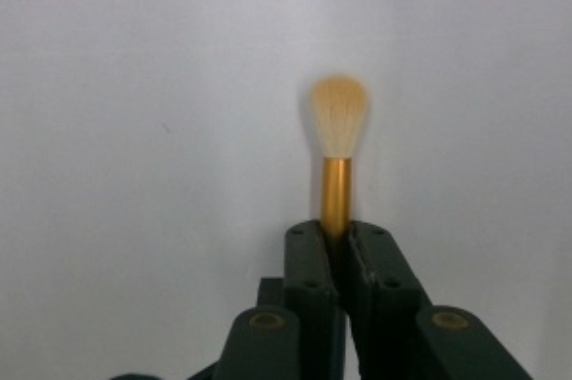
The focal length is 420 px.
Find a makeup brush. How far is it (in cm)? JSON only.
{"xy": [336, 93], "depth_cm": 9.5}
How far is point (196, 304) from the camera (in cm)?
11.3
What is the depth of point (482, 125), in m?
0.100
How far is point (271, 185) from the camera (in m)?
0.103
